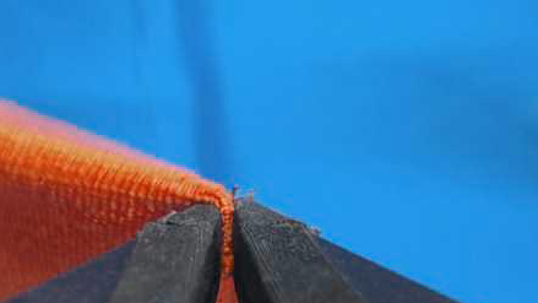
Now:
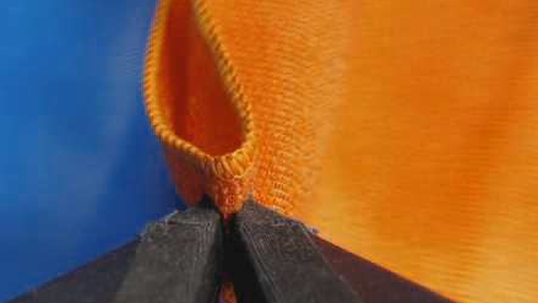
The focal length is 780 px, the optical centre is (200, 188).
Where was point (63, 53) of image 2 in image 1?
out of view
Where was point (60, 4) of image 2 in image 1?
out of view
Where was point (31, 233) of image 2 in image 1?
out of view
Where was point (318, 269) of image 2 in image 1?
on the gripper
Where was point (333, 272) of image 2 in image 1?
on the gripper
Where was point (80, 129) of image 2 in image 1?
out of view
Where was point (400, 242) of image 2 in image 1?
out of view
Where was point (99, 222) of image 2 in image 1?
out of view
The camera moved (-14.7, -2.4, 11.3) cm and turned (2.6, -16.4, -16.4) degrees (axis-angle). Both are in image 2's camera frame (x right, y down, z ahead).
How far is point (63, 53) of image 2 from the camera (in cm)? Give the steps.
In image 1: out of view, so can't triangulate
Estimated depth ≈ 26.0 cm
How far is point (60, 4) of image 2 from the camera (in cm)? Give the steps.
In image 1: out of view, so can't triangulate
Estimated depth ≈ 26.8 cm
